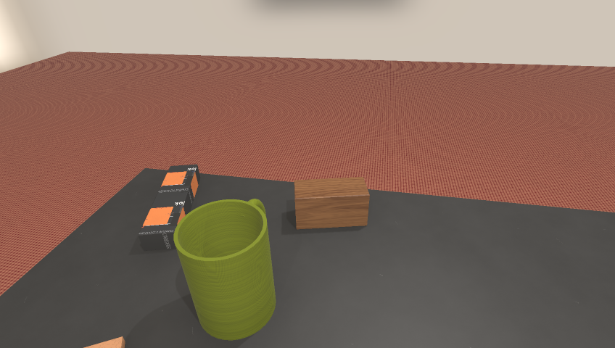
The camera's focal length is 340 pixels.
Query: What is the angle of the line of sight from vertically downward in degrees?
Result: Approx. 57°.
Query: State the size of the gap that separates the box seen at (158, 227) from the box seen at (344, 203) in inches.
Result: Approx. 5.3 inches.
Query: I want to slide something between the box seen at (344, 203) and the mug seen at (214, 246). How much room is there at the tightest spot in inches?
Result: Approx. 1.8 inches.
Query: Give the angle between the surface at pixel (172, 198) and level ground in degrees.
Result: Approx. 0°.
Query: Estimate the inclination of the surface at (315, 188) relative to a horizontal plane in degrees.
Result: Approx. 0°.
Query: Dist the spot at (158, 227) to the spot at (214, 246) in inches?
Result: Approx. 4.0 inches.
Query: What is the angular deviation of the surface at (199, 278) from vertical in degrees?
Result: Approx. 0°.
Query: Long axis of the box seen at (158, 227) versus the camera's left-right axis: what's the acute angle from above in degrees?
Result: Approx. 85°.
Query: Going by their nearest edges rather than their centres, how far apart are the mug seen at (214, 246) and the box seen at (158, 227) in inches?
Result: Approx. 2.9 inches.
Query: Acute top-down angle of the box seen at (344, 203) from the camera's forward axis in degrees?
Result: Approx. 88°.
